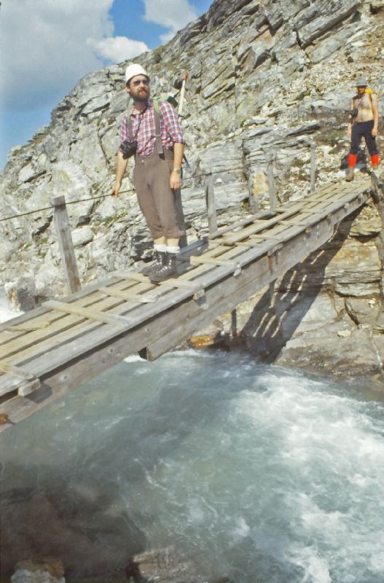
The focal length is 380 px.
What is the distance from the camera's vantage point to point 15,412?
3.65 m

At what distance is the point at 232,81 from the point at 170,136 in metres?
24.0

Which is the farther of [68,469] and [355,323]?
[355,323]

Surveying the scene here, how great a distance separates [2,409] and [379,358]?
10.7 m

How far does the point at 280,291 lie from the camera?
1408 centimetres

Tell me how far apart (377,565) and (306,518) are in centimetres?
125

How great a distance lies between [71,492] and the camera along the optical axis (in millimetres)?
7328

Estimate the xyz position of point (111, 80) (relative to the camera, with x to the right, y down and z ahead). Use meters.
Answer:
(-7.88, -20.55, 36.78)

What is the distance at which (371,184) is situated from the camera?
43.8 feet

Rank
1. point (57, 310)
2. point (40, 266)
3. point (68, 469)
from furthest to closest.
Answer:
point (40, 266) → point (68, 469) → point (57, 310)

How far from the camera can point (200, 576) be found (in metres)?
5.69

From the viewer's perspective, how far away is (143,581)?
5508mm

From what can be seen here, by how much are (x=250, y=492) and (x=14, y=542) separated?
13.7ft

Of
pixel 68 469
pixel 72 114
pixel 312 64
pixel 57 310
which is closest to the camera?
pixel 57 310

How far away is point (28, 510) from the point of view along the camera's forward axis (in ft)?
20.7

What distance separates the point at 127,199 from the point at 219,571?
2489cm

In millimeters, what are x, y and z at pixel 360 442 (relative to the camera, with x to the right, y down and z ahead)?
(3832, 3442, 8594)

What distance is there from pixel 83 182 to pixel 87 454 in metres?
27.9

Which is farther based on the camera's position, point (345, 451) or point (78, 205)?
point (78, 205)

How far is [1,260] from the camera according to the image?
3472cm

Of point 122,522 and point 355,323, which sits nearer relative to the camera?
point 122,522

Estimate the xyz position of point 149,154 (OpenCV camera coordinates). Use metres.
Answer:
(-0.62, -2.00, 5.52)

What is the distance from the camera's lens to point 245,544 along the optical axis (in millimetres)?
6348
